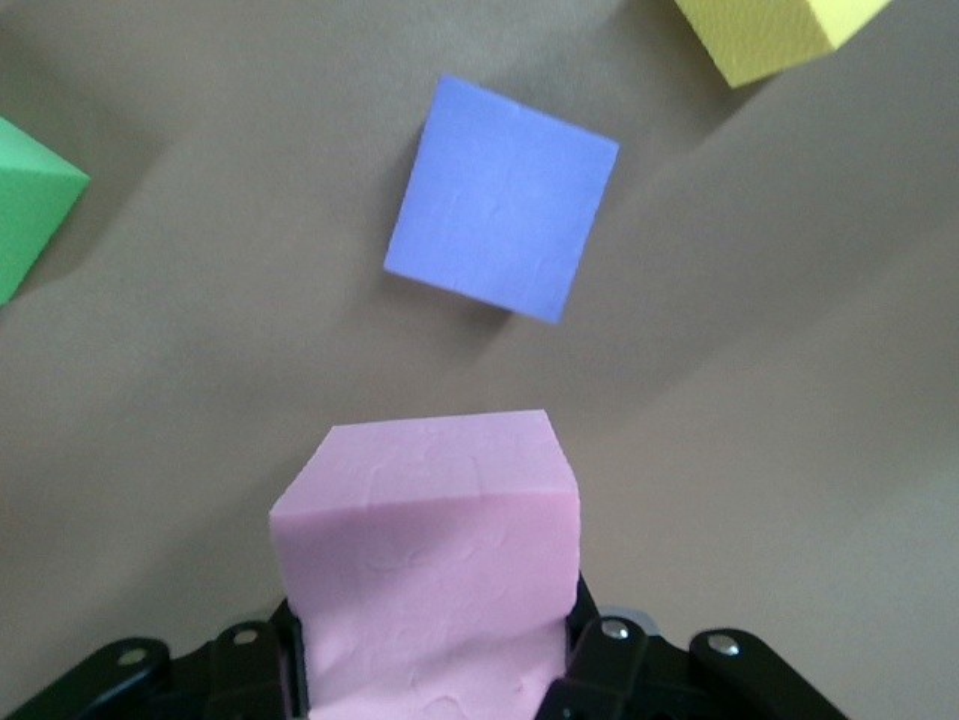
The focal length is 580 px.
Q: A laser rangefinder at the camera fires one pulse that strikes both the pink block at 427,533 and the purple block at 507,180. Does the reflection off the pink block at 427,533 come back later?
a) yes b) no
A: b) no
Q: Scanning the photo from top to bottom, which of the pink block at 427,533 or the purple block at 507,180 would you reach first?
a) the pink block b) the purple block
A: b) the purple block
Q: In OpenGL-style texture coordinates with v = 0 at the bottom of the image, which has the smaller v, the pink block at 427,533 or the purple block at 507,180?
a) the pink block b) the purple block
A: a) the pink block
